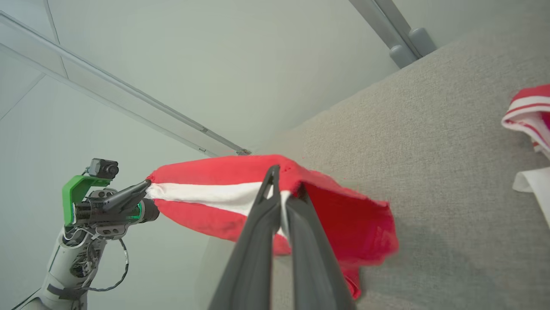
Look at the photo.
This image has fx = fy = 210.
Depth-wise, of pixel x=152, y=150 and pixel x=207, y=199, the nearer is pixel x=207, y=199.
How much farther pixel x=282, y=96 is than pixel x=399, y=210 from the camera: 629 millimeters.
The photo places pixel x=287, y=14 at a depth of 570 millimeters.
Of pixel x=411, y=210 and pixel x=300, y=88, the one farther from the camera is pixel x=300, y=88.
